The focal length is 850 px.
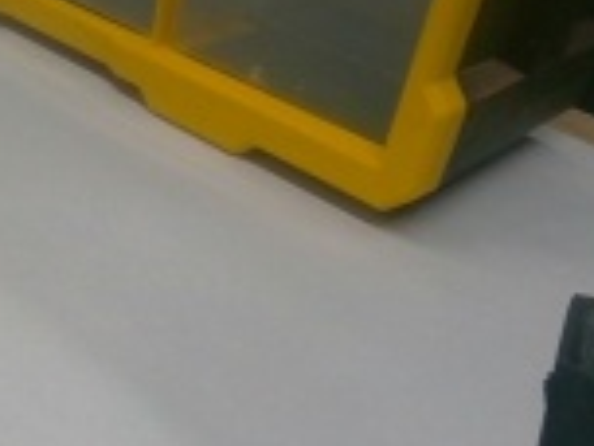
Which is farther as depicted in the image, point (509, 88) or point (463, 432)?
point (509, 88)

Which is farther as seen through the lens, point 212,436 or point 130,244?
point 130,244

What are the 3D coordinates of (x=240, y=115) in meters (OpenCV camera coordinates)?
(-0.024, -0.043, 0.346)

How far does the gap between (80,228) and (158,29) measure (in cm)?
12.1

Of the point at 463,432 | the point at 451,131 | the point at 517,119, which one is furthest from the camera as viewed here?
the point at 517,119

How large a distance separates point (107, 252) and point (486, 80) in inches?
5.90

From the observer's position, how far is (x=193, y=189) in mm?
324

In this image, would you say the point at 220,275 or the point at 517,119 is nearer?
the point at 220,275

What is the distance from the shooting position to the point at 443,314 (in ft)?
0.953

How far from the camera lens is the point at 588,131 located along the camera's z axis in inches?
18.03

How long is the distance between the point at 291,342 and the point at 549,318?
0.309 feet

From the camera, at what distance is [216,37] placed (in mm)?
359

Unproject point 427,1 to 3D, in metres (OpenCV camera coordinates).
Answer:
(0.040, -0.072, 0.300)

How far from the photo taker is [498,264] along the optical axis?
32.9cm

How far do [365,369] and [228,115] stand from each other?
13.5cm

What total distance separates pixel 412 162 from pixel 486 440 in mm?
105

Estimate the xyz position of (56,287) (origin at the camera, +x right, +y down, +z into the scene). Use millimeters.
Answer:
(-74, 20, 254)

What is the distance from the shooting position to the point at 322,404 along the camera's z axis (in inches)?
9.38

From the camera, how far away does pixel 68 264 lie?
0.265m

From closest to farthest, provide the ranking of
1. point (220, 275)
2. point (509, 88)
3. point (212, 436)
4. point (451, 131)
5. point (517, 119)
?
point (212, 436)
point (220, 275)
point (451, 131)
point (509, 88)
point (517, 119)

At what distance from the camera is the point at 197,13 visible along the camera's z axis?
0.361m

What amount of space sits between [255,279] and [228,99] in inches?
3.69

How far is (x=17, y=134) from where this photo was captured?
0.332 meters
